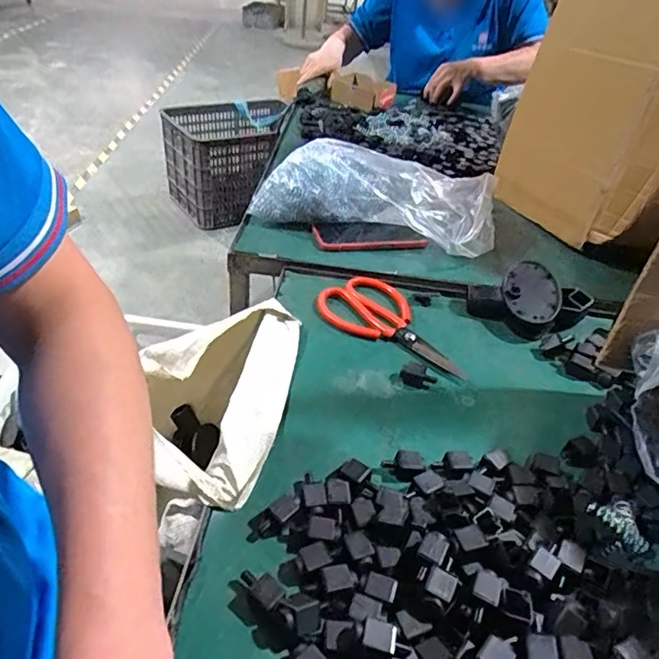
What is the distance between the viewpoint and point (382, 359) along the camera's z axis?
0.550 meters

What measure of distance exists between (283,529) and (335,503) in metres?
0.044

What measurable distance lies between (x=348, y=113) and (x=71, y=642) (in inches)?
42.68

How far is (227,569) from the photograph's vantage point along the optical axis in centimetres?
36.5

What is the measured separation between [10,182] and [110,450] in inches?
5.78

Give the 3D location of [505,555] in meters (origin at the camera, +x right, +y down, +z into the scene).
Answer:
(0.122, 0.157, 0.360)

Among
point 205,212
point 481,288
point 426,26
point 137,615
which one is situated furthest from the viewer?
point 205,212

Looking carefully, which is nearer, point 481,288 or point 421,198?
point 481,288

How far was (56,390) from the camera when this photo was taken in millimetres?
283

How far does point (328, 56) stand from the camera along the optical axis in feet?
3.984

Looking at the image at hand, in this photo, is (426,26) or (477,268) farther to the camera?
(426,26)

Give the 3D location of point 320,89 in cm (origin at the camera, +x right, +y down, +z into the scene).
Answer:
(-2.0, -56.1, 121.2)

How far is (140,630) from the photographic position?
0.803 feet

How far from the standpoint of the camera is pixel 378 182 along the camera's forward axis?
2.418 ft

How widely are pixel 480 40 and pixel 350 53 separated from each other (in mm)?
342

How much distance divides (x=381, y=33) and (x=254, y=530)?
54.08 inches

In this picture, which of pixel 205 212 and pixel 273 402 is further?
pixel 205 212

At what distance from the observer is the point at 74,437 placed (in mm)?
275

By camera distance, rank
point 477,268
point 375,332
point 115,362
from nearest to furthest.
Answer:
point 115,362, point 375,332, point 477,268

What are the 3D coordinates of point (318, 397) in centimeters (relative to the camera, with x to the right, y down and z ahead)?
(-1.1, 6.6, 50.0)

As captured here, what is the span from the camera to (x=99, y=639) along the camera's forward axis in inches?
9.07

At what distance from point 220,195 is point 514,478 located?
1.790m

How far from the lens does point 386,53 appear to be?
4.511 ft
